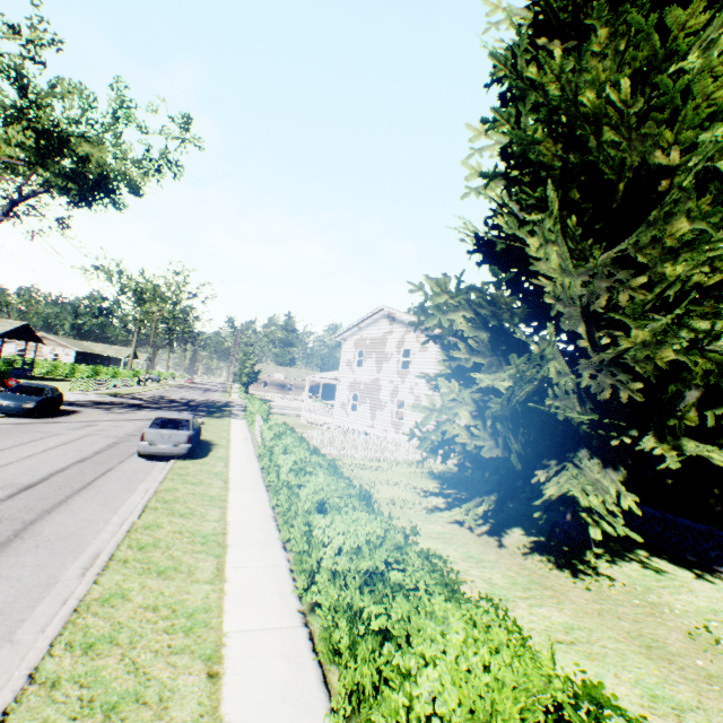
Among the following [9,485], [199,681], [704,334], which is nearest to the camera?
[199,681]

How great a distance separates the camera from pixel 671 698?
4.86m

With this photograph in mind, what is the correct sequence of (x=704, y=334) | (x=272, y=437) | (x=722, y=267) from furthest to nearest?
1. (x=272, y=437)
2. (x=722, y=267)
3. (x=704, y=334)

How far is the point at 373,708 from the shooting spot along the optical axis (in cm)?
319

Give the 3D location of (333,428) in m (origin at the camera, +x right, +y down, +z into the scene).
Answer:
(-2.32, 5.64, 30.34)

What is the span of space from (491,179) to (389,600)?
1152cm

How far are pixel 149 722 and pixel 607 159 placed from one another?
14078 mm

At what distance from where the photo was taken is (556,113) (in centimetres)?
904

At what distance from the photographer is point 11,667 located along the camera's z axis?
4.06 meters

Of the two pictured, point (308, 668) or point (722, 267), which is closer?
point (308, 668)

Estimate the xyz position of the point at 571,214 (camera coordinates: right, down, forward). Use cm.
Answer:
(566, -398, 977)

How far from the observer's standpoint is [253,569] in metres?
6.58

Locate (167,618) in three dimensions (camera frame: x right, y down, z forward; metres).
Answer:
(-2.68, 3.56, 5.00)

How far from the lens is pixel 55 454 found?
500 inches

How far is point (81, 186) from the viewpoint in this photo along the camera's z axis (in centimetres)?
2173

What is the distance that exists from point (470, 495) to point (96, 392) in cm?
3826

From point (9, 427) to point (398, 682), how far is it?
2063cm

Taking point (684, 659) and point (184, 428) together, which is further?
point (184, 428)

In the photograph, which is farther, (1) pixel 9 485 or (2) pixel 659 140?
(1) pixel 9 485

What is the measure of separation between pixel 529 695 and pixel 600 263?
856cm

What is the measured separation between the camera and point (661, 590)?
8141 mm

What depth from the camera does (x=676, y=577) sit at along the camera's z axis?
8953mm

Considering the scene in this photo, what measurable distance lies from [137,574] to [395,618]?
509 cm
